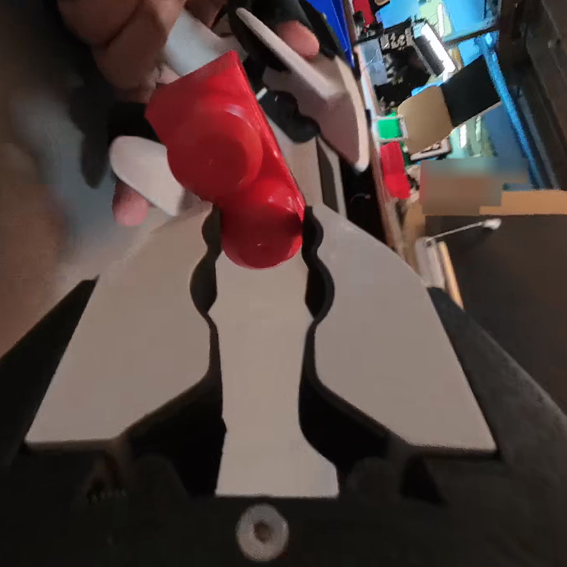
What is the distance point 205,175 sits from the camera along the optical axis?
118 mm

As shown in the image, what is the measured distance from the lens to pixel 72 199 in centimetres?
18.9

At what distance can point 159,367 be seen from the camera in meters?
0.077

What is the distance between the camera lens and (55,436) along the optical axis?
6.6cm

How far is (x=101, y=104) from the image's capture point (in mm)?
216

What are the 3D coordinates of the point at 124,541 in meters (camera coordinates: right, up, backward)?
(-0.018, -0.029, -0.052)

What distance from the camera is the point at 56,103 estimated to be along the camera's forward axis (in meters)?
0.186

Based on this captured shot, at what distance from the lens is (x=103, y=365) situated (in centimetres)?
7.6

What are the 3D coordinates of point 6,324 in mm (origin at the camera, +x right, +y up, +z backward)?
(-100, -13, -153)

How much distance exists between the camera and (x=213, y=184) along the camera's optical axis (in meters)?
0.120

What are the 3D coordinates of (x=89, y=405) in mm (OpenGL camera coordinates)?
(-31, -19, -70)

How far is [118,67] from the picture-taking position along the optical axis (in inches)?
7.07
